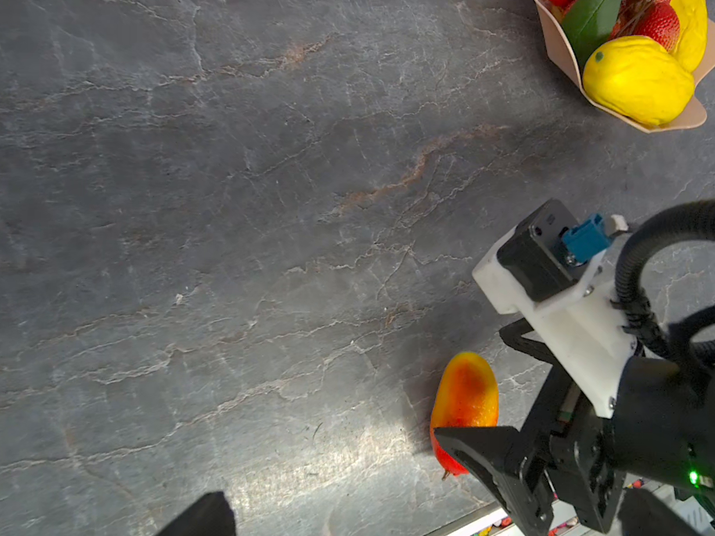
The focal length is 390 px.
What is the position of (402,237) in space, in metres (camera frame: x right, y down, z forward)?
(0.038, -0.022, 0.306)

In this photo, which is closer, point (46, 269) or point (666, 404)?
point (666, 404)

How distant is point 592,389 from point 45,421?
11.24 inches

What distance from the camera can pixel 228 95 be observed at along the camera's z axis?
28.0 cm

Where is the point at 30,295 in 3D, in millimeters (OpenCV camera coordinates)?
(-172, 15, 240)

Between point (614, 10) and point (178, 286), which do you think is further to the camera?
point (614, 10)

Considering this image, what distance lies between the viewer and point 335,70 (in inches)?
11.95

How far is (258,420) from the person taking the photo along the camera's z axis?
26.4 cm

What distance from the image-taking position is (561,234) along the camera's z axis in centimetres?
16.8

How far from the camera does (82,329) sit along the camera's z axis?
0.245m

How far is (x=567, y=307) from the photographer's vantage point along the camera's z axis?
16.7cm

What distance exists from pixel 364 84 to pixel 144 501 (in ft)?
0.970

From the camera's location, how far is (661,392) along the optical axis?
159 millimetres

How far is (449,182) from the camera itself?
323 millimetres

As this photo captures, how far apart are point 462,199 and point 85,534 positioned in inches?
12.56

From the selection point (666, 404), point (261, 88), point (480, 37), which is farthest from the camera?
point (480, 37)

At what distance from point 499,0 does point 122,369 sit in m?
0.403

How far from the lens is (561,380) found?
19.0 centimetres

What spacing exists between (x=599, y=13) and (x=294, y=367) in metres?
0.345

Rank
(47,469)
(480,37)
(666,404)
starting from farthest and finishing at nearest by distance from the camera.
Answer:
(480,37) → (47,469) → (666,404)

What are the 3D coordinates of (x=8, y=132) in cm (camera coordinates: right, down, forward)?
(-18.3, -6.7, 24.6)

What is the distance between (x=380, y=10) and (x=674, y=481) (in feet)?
1.136

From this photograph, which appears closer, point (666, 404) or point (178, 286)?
point (666, 404)
